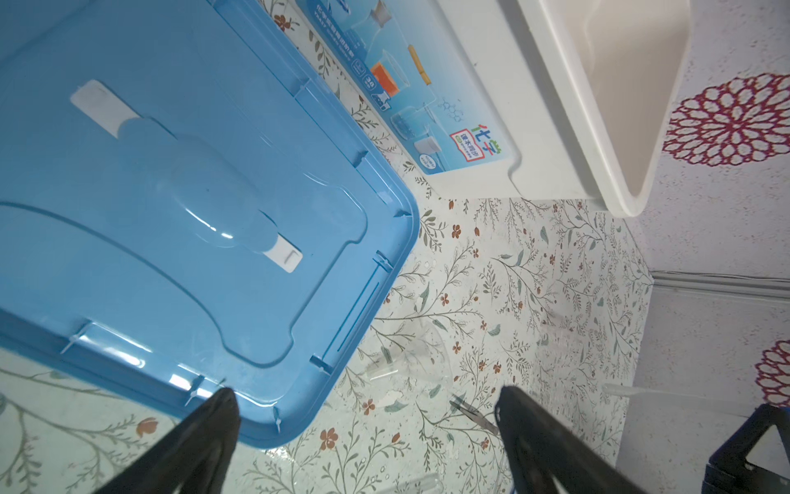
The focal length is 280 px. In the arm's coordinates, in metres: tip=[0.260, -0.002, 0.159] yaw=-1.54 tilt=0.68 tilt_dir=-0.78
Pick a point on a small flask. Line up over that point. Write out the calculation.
Small flask: pixel (410, 355)
Spot straight below the gripper: (273, 308)
Offset right in the picture ≈ 0.147 m
Offset up in the picture ≈ -0.070 m
Picture right, in the arm's axes = (cos(yaw), sin(yaw)) = (cos(-1.54), sin(-1.54)) = (0.031, -1.000)
Picture up, in the arm's axes = (-sin(yaw), cos(yaw)) = (1.000, 0.031)
Move = offset right · picture right + offset up · picture up = 0.147 · (0.031, -1.000) + (-0.070) · (1.000, 0.031) = (-0.065, -0.149) m
Goal = tip + move = (0.260, -0.002) + (-0.065, -0.149) = (0.195, -0.151) m
Distance to move = √((-0.065)² + (-0.149)²) = 0.163 m
Lined up already (within 0.02 m)? 0.163 ≥ 0.02, so no
